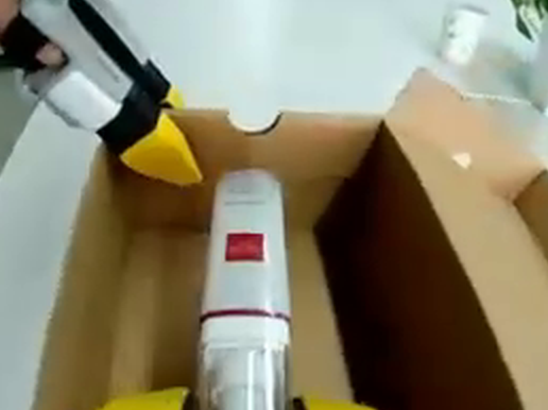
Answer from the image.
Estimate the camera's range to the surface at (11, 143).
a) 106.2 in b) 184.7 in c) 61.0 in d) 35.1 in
c
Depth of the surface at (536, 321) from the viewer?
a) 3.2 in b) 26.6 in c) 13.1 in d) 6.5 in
d
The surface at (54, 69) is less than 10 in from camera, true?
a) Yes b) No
a
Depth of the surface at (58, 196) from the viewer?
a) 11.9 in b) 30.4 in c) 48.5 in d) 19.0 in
a
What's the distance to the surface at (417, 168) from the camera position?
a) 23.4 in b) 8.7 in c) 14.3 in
b
